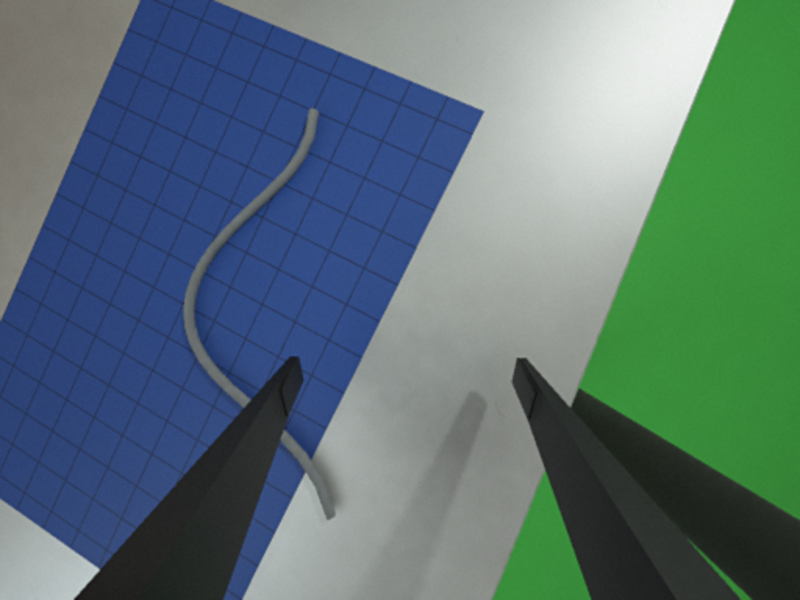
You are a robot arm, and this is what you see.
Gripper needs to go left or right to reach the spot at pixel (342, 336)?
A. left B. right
A.
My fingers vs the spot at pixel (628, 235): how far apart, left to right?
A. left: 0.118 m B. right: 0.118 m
B.
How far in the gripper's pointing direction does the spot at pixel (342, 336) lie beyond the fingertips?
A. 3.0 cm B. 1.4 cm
A.
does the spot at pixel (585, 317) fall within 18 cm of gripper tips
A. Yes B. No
A.
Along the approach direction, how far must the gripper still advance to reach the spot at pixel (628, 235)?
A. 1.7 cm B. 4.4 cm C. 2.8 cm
B.
